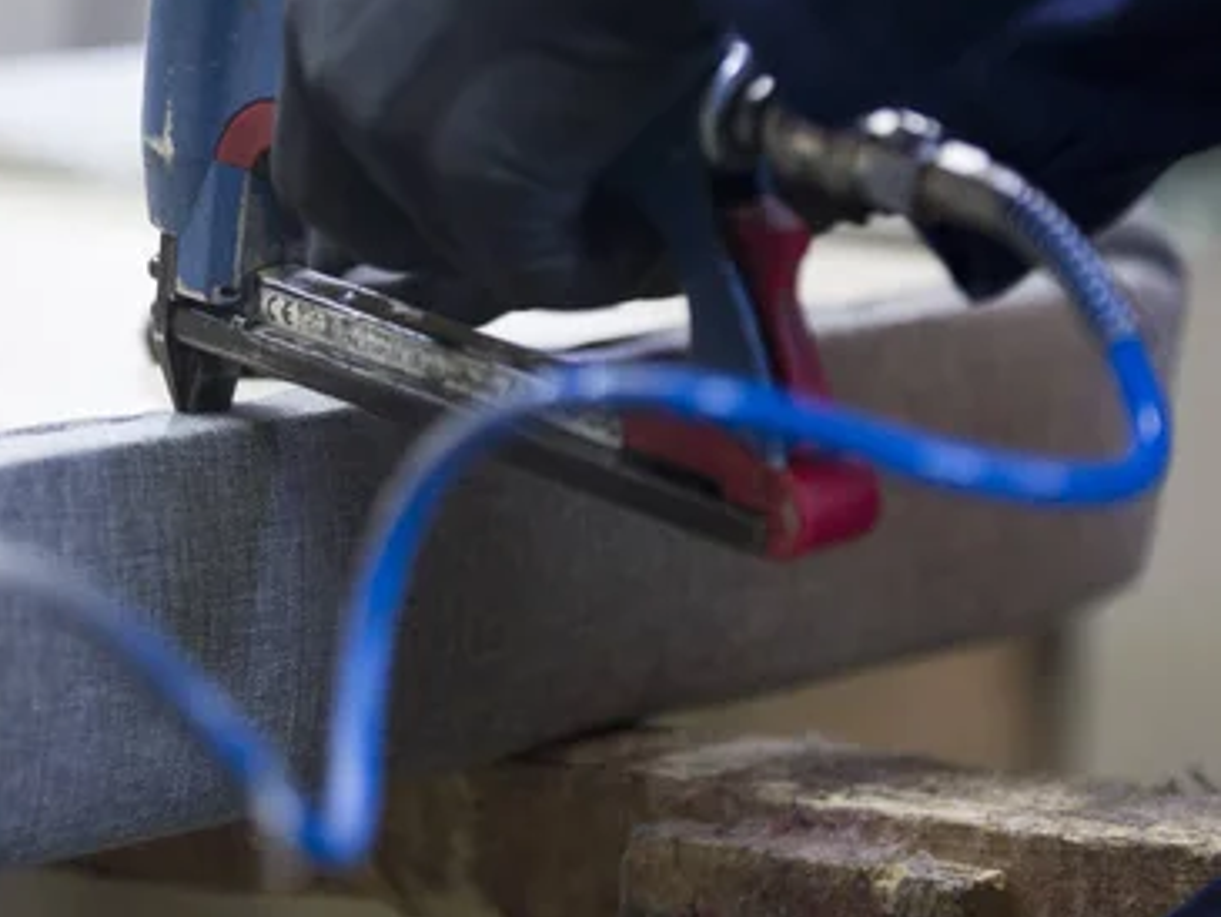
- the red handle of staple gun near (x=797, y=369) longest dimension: 8 centimeters
